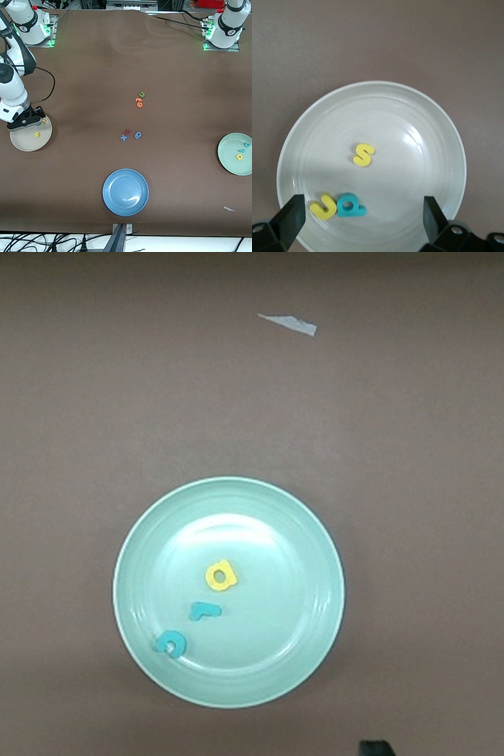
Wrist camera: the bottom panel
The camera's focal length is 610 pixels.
Centering the claw on the green plate at (308, 543) means moving it 9cm to the right and 1cm up.
Along where the gripper points, the separation between its tips and the green plate at (308, 543) is 37cm.
